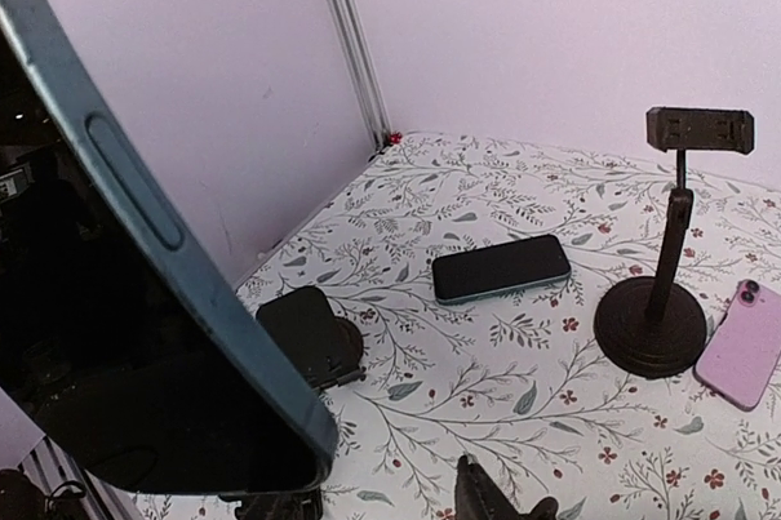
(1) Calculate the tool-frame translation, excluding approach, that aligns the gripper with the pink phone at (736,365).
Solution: right: 317 mm, down: 117 mm
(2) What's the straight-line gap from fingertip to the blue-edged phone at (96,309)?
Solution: 75 mm
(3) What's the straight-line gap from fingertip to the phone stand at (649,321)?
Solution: 347 mm
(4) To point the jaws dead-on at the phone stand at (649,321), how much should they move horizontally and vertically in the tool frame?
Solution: right: 248 mm, down: 106 mm
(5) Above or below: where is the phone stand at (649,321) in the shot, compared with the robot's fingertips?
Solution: above
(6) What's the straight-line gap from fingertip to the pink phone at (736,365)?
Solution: 371 mm
